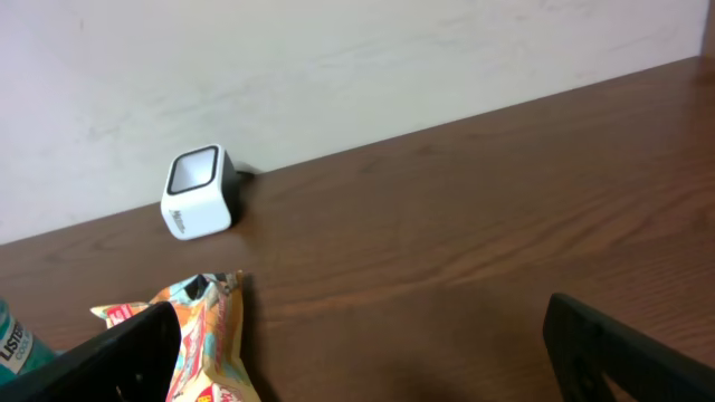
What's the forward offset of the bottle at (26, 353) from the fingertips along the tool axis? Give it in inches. Roughly 5.1 inches
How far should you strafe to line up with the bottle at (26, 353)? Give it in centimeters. 25.3 centimeters left
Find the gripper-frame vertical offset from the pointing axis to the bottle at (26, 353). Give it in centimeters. 15.2 centimeters down
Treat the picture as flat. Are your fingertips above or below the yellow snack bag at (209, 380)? Above
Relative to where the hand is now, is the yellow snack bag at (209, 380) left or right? Left
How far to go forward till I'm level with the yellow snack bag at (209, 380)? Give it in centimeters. Roughly 8.2 centimeters
